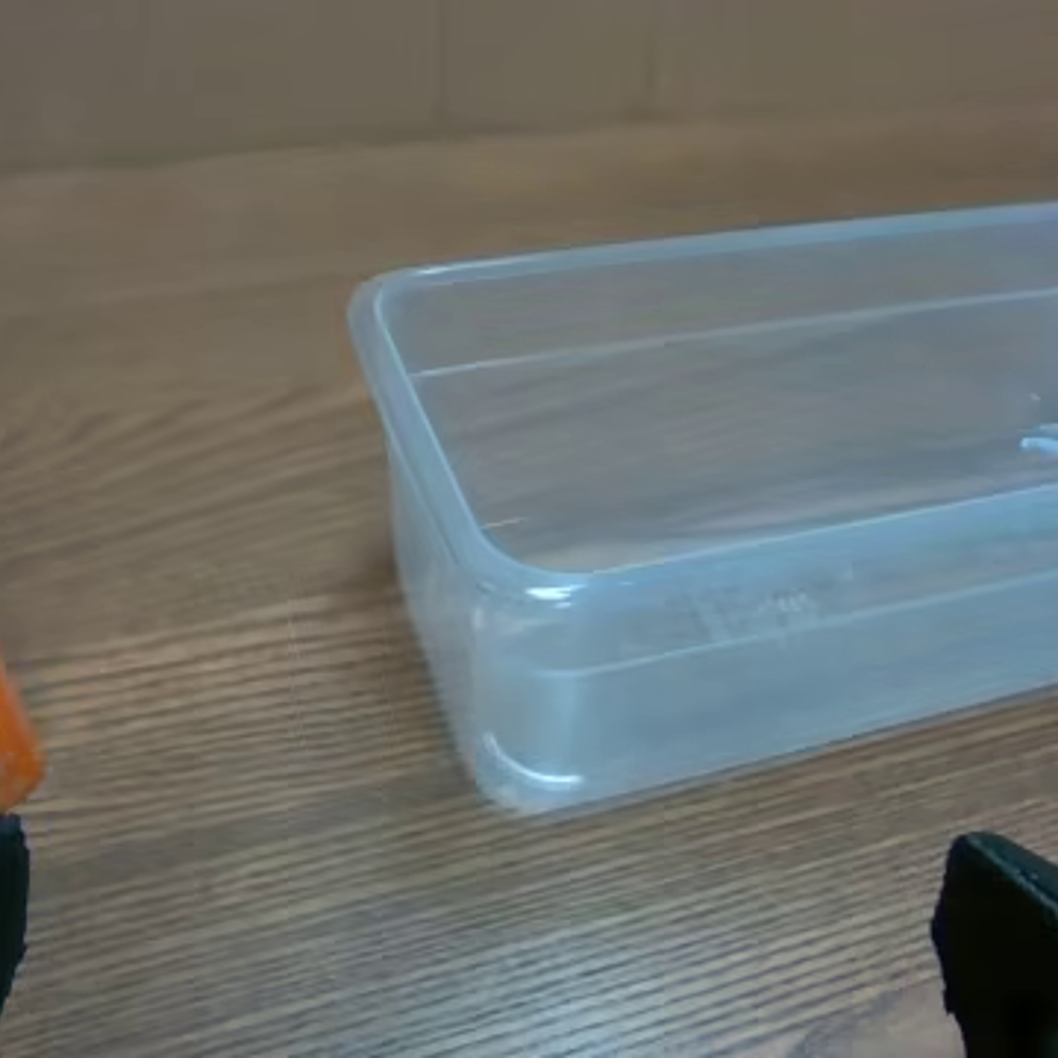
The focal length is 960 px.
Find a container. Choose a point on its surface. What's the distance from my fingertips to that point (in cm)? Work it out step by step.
Where the fingertips would meet: at (471, 870), depth ≈ 9.5 cm
Container: at (850, 474), depth ≈ 37.3 cm
Ahead = object depth − fingertip depth = 37.3 − 9.5 = 27.8 cm
Right of the fingertips ≈ 14.5 cm
Down from the fingertips ≈ -5.6 cm
Total distance = √(ahead² + right² + down²) = √(27.8² + 14.5² + (-5.6)²) = 31.9 cm
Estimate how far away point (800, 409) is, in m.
0.348
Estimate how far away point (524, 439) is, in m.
0.321
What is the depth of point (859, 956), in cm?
23.4
